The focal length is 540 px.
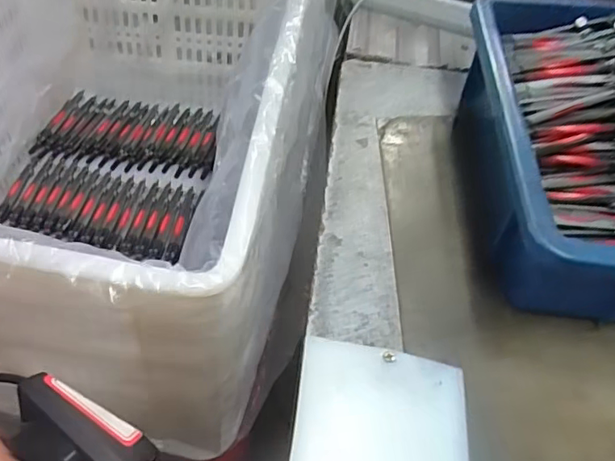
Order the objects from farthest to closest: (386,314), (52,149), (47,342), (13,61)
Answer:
1. (52,149)
2. (13,61)
3. (386,314)
4. (47,342)

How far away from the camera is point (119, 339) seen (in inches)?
11.79

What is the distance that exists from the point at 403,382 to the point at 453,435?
3.8 cm

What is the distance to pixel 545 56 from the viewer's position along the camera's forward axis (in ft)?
1.557

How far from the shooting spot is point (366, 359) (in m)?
0.335

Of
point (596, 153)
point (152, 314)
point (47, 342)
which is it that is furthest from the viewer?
point (596, 153)

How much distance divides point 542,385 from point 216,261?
21.8 cm

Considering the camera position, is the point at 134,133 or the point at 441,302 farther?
the point at 134,133

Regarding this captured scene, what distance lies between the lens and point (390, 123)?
499 millimetres

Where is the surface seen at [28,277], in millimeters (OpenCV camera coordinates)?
(-144, 24, 256)

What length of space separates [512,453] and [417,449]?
5.4 cm

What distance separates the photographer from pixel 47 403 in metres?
0.230

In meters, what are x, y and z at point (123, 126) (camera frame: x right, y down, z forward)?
(-0.240, -0.134, 0.676)

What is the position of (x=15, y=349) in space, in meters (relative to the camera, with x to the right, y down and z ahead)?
(-0.194, 0.079, 0.327)

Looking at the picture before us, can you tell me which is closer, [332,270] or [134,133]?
[332,270]

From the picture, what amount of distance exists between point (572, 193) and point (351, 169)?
0.156 meters

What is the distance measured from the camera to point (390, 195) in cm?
44.0

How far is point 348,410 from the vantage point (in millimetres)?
312

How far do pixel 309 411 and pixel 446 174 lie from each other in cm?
24.2

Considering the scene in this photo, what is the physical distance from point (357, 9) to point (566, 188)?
0.306 m

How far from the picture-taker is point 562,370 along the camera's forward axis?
362 millimetres

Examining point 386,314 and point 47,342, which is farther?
point 386,314

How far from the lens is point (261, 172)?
31.0 cm
